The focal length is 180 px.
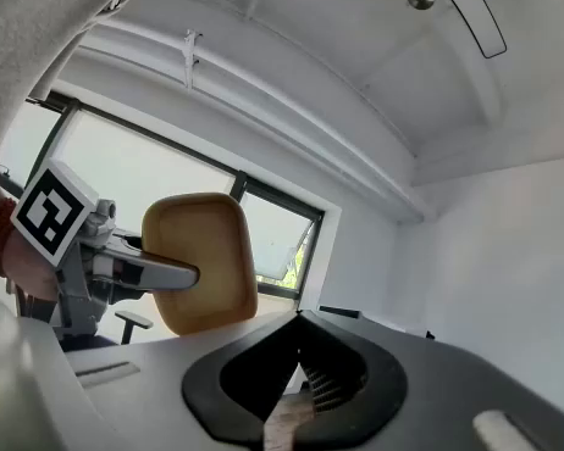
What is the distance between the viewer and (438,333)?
1.22 metres

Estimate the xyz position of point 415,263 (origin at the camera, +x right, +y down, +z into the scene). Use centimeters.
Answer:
(147.8, 43.8, 173.2)

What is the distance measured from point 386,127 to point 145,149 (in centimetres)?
264.3

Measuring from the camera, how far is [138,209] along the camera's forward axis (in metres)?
1.28

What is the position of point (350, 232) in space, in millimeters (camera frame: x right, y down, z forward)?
(677, 67, 1733)

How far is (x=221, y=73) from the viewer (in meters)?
0.93

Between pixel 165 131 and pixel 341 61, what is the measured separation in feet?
6.25

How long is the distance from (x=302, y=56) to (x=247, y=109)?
1.15 metres

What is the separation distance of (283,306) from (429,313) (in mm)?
1460

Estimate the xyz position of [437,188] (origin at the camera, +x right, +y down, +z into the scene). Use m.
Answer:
(1.838, -0.443, 1.734)

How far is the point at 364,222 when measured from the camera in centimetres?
183.3

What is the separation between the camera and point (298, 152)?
1.47 metres

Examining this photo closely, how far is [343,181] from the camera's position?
5.363ft

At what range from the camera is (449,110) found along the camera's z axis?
1488mm

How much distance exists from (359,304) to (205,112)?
2.22 meters

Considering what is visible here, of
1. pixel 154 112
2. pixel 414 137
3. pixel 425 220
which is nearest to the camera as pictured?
pixel 154 112

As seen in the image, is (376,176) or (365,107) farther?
(365,107)

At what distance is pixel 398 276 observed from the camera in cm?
188.6

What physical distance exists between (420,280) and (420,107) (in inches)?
82.27

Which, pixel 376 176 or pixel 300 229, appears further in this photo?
pixel 300 229

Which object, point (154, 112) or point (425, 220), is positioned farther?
point (425, 220)

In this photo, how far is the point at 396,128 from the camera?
79.84 inches

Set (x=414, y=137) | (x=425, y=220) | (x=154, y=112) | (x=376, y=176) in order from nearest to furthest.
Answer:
1. (x=154, y=112)
2. (x=376, y=176)
3. (x=425, y=220)
4. (x=414, y=137)
